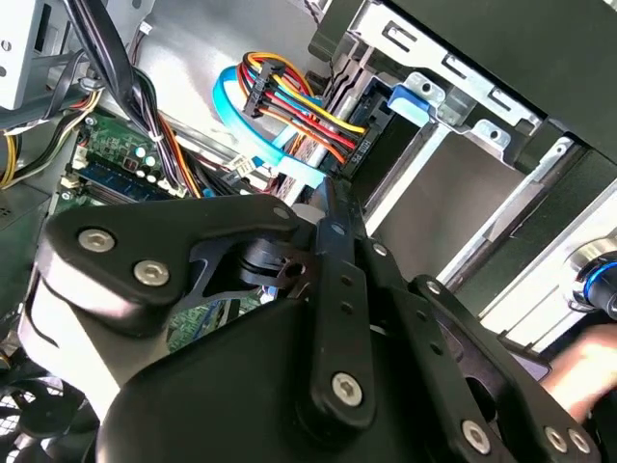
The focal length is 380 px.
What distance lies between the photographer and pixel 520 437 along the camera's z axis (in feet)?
0.265

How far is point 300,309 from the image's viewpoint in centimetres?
8.9

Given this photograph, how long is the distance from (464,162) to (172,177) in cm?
19.8

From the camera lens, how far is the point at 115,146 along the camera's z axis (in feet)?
0.993

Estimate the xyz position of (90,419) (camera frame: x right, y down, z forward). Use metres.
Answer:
(-0.188, 0.164, 0.326)

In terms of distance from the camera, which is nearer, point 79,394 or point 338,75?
point 338,75

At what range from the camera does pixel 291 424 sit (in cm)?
6.3

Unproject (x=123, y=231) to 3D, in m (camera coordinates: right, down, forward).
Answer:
(-0.038, 0.001, 0.078)

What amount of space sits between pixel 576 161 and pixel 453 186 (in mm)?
96

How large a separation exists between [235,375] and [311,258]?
0.046m

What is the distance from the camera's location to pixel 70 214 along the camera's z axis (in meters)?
0.075

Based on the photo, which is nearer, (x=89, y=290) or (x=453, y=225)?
(x=89, y=290)

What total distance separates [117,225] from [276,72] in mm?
103

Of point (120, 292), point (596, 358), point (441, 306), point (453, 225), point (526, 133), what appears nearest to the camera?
point (120, 292)

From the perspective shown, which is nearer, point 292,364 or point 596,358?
point 292,364

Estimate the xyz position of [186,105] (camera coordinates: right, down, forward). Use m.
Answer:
(-0.097, -0.099, 0.304)

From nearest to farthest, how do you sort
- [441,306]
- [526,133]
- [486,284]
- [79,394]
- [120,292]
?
[120,292], [441,306], [526,133], [486,284], [79,394]

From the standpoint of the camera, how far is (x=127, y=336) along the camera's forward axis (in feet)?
0.229

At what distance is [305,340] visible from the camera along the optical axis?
0.076m

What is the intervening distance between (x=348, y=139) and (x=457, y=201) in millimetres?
107

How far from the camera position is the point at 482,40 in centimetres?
12.7

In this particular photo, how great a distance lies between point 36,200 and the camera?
1.047ft

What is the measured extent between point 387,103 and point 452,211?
0.102 metres
